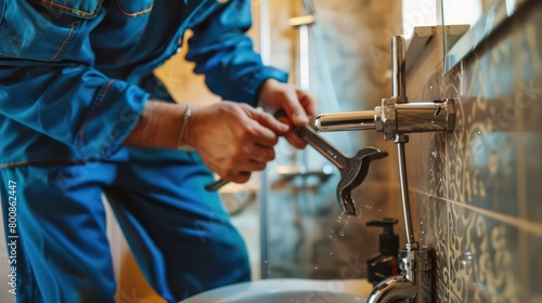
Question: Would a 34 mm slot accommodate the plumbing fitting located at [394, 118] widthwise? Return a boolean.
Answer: False

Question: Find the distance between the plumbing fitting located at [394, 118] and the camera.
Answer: 946 mm.

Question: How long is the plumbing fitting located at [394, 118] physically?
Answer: 198 mm.

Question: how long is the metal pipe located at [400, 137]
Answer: 320 mm.

